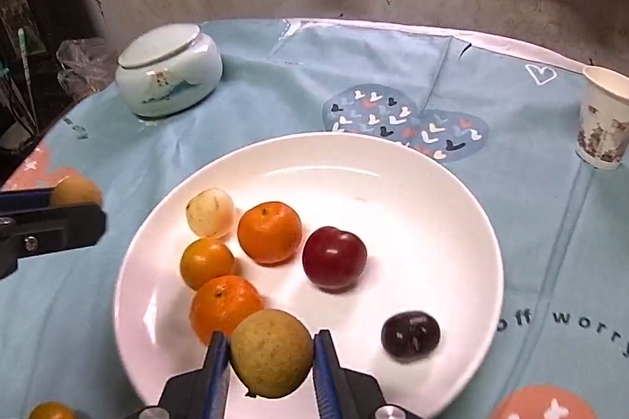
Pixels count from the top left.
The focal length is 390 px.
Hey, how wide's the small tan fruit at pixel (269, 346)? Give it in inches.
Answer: about 1in
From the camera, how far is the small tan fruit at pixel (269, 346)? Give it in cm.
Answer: about 11cm
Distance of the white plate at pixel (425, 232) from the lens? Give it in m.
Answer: about 0.26m
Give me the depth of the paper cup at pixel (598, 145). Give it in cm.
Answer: about 26cm
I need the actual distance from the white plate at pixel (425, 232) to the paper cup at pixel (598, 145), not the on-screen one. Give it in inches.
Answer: about 8in
